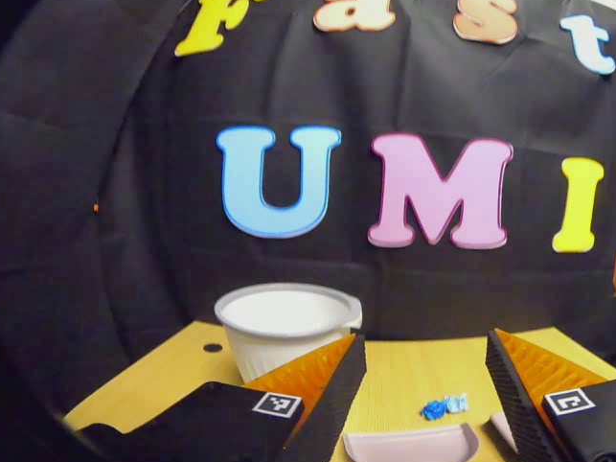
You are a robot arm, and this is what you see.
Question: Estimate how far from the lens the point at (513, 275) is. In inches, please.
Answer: 28 inches

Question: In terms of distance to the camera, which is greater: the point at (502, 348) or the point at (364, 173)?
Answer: the point at (364, 173)

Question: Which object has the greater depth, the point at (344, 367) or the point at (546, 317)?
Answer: the point at (546, 317)

